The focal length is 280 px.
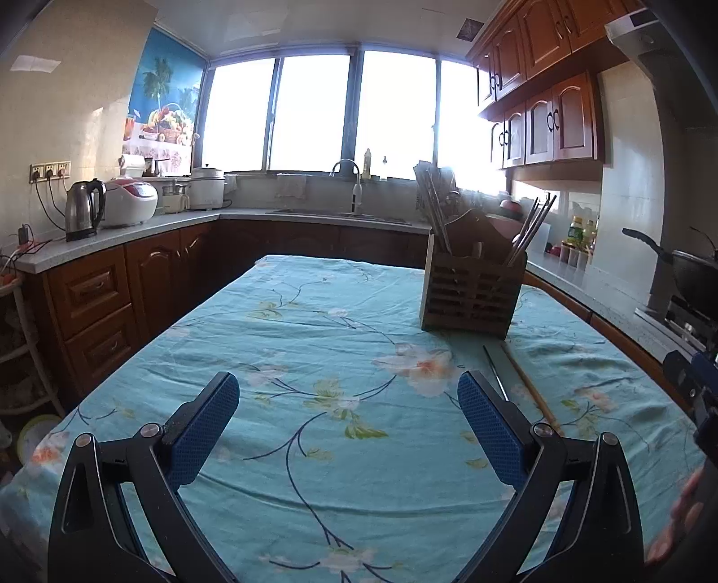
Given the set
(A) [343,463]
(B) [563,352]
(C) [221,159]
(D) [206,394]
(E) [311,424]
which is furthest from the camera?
(C) [221,159]

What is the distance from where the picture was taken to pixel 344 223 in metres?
1.364

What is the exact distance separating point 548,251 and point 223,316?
157.3 centimetres

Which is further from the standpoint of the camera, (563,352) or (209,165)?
(209,165)

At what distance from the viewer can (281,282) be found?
0.528m

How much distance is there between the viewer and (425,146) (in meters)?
1.828

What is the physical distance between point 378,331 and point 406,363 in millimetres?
78

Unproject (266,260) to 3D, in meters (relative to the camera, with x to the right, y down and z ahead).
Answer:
(-0.195, -0.083, 0.665)

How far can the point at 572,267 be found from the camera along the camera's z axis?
2.741 feet

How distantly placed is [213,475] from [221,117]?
2567 millimetres

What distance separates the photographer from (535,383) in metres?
0.264

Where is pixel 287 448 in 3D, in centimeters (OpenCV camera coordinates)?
(-4.3, 11.4, 17.9)

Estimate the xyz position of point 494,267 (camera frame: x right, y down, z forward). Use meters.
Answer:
(0.207, -0.037, 0.344)

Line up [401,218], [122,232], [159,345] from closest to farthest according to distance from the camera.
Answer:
[159,345] < [122,232] < [401,218]

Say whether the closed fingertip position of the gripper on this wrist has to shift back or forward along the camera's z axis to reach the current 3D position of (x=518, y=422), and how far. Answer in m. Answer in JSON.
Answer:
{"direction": "back", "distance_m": 0.062}

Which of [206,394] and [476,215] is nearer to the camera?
[206,394]

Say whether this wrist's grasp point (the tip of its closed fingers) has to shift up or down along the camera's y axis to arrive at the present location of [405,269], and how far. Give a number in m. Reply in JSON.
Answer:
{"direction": "up", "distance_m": 0.099}

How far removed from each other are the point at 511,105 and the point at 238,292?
1.801 metres

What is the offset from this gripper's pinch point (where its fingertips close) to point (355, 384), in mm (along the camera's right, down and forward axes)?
(10, 54, 131)

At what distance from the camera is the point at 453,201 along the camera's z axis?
5.215 ft

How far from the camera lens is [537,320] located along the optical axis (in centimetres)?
44.6

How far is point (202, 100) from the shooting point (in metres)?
1.745

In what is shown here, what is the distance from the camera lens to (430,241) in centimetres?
39.8

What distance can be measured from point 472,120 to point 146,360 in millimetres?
2374

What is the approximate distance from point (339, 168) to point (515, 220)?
123.2cm

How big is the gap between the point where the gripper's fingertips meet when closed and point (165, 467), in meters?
0.093

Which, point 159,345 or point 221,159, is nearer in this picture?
point 159,345
